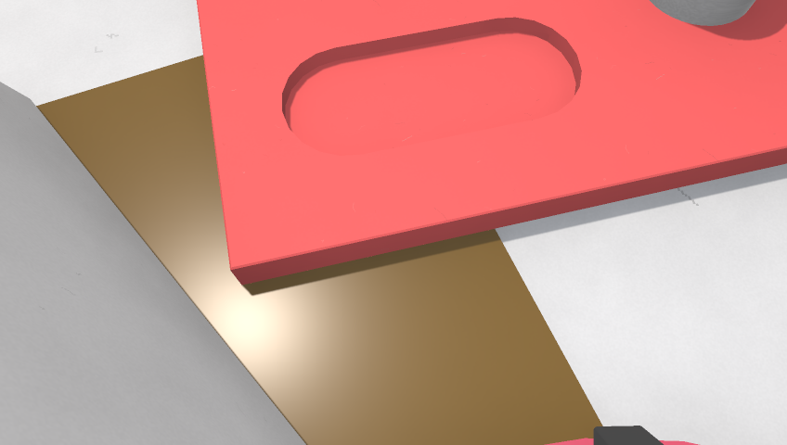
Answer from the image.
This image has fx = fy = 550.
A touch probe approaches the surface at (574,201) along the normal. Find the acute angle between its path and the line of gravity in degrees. 90
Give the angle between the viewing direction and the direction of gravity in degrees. 25
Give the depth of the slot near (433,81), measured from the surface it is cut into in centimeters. 0.6
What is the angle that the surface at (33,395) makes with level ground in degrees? 75
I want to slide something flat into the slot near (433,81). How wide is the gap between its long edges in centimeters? 4.2
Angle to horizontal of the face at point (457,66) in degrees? 0
